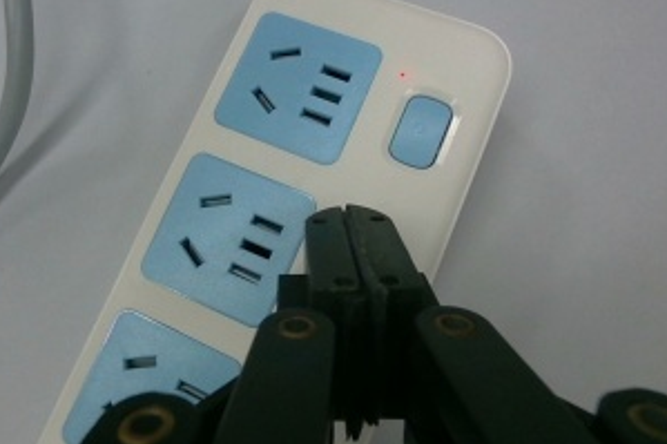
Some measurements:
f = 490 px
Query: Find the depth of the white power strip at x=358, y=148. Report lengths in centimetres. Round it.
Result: 12
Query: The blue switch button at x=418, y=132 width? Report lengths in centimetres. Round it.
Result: 1
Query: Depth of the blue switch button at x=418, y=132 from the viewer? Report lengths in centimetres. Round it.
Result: 12
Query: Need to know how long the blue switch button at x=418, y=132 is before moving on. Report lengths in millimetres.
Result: 17
